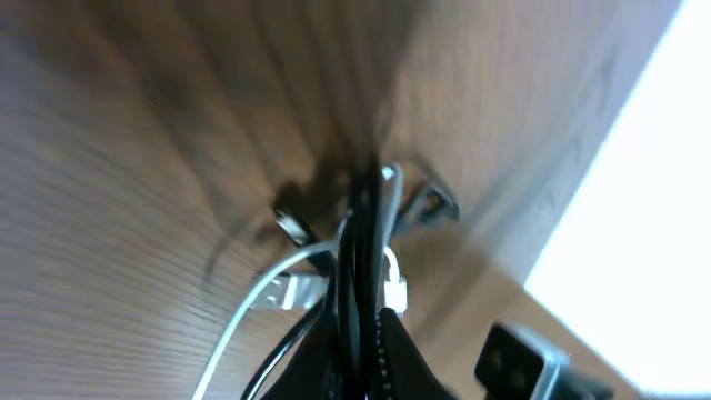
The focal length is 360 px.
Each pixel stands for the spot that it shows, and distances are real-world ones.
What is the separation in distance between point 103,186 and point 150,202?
12 mm

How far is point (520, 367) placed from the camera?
0.204 meters

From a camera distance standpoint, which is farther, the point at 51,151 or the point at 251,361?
the point at 251,361

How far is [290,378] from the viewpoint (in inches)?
2.35

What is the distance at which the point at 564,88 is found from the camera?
0.232 metres

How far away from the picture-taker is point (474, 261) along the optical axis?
1.296 ft

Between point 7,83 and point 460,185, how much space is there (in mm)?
205

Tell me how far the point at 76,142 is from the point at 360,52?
0.075 m

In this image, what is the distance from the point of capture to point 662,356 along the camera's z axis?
717mm

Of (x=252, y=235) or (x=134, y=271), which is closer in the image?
(x=134, y=271)

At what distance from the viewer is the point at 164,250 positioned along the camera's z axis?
108mm

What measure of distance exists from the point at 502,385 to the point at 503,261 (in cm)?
34.1

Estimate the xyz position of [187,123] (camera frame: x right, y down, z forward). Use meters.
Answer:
(-0.041, -0.018, 0.087)

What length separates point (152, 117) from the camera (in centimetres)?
8.1

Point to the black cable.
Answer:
(291, 337)

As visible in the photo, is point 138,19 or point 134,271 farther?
point 134,271

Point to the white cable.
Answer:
(291, 290)

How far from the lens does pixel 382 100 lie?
12.7 centimetres

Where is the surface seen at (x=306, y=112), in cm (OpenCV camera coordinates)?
(-1.6, -2.6, 10.8)
